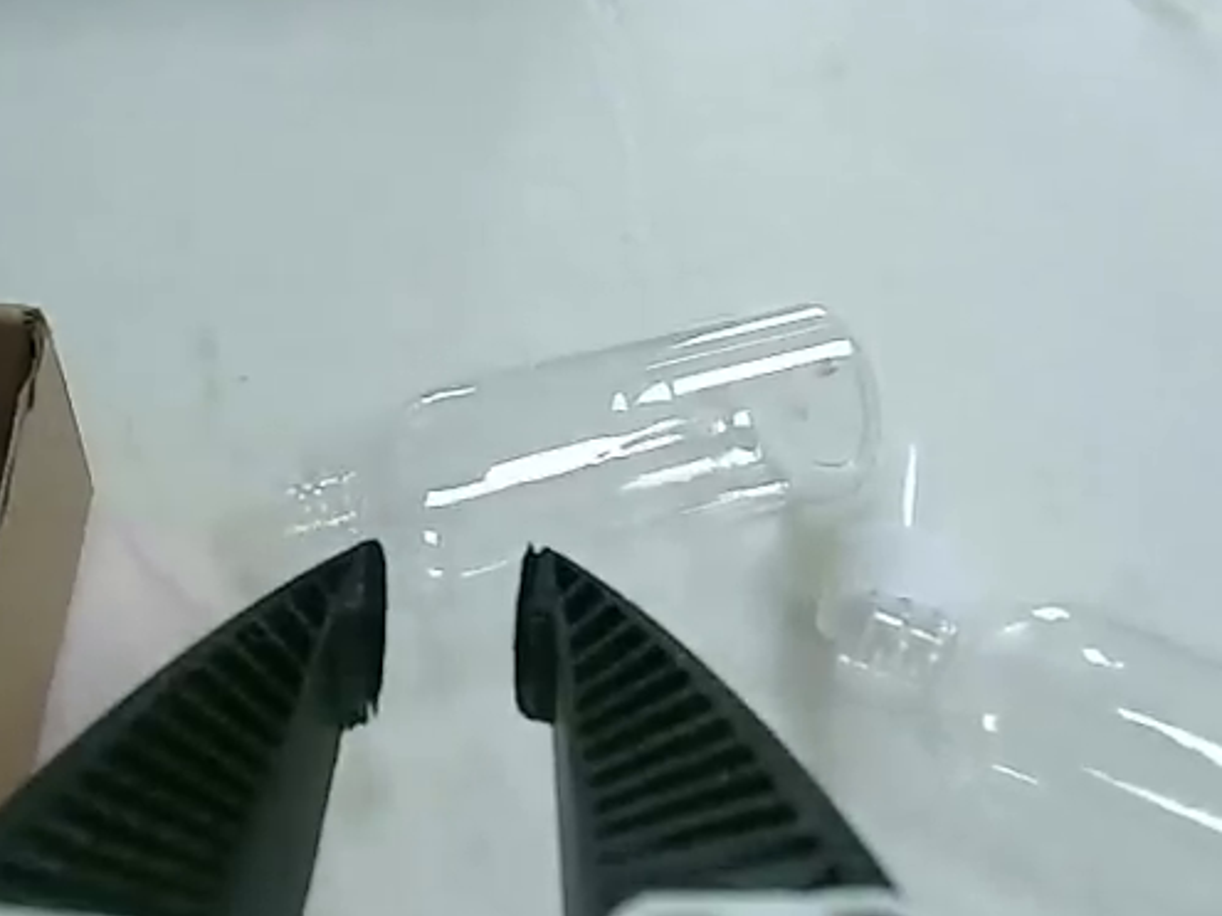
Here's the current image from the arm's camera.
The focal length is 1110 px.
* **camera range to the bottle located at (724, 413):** 24.8 cm.
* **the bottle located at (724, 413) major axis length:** 13.5 cm.
